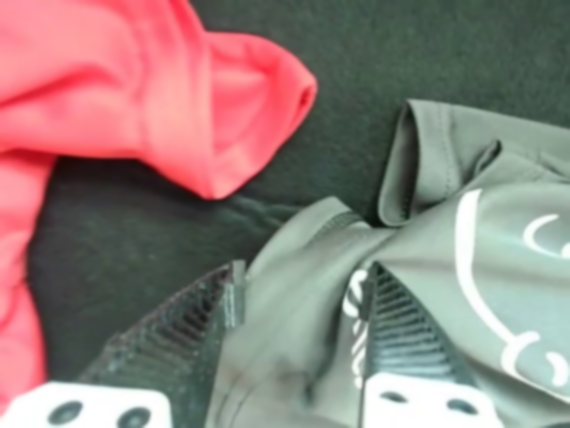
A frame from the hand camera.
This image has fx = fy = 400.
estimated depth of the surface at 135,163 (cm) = 18
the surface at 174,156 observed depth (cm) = 16
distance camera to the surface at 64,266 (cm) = 18
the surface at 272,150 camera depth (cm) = 16
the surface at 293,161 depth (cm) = 17
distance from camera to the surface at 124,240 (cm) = 18
